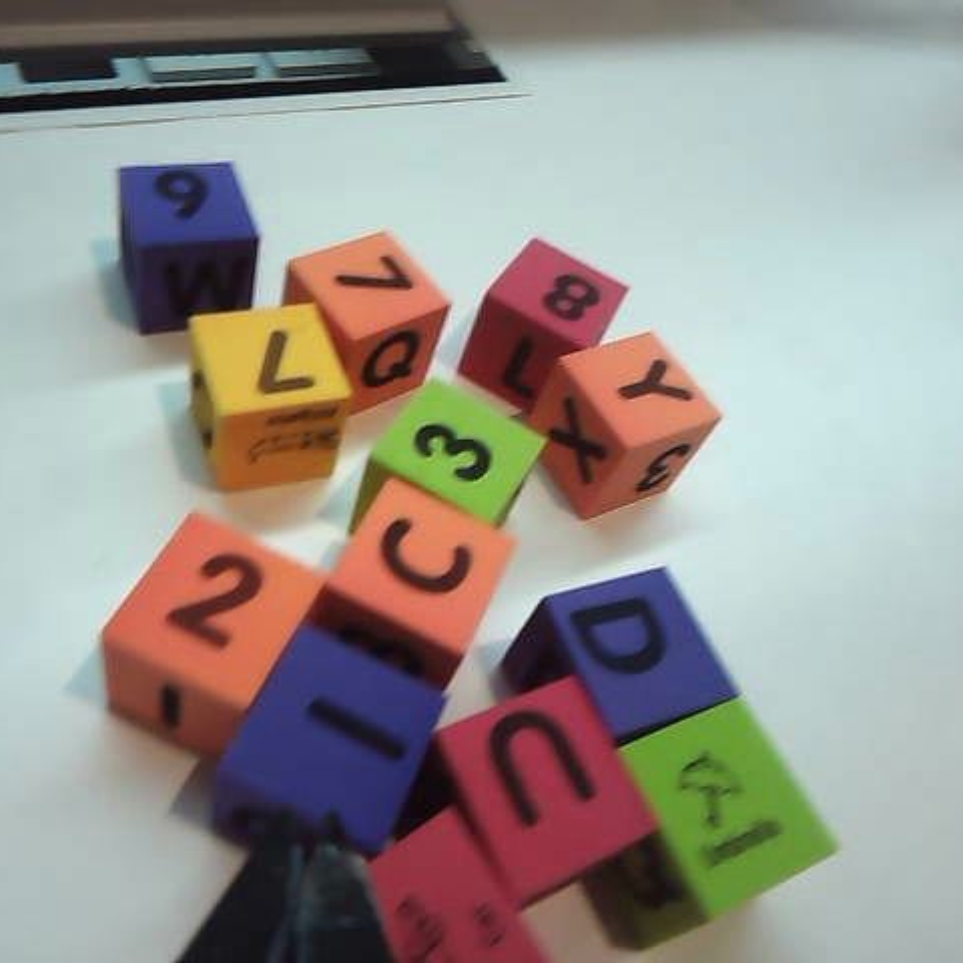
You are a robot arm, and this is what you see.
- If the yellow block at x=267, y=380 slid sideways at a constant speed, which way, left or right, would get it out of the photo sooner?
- Left
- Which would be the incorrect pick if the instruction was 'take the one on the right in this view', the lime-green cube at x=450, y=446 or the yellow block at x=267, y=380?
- The yellow block
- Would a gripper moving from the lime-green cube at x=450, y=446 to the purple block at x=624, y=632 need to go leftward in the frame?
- No
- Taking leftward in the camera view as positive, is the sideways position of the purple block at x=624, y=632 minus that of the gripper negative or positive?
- Negative
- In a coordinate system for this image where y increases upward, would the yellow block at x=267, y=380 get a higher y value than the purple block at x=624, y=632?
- Yes
